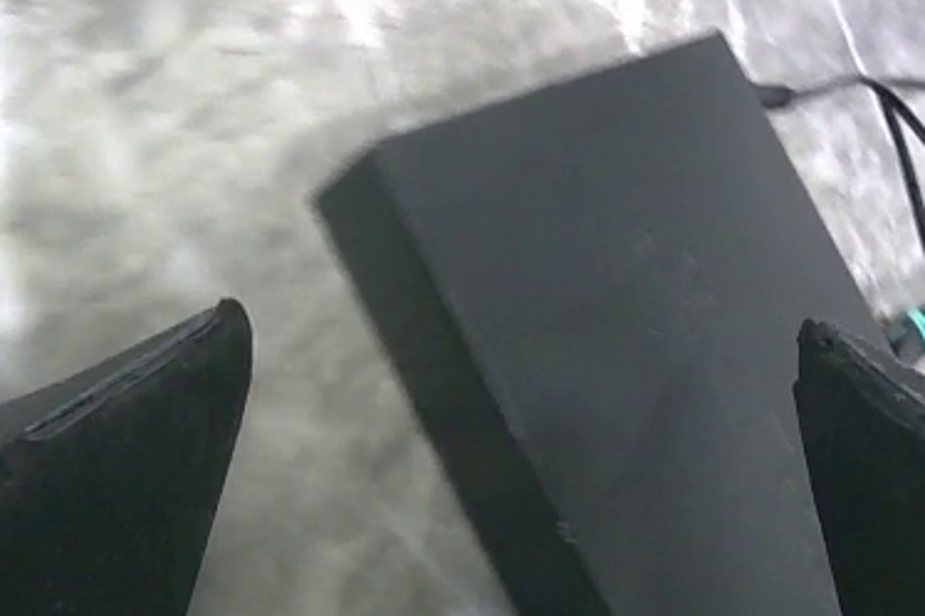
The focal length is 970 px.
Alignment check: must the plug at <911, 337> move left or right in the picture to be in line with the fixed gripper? left
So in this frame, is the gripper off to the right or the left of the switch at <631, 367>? left
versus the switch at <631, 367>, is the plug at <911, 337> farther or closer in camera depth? farther
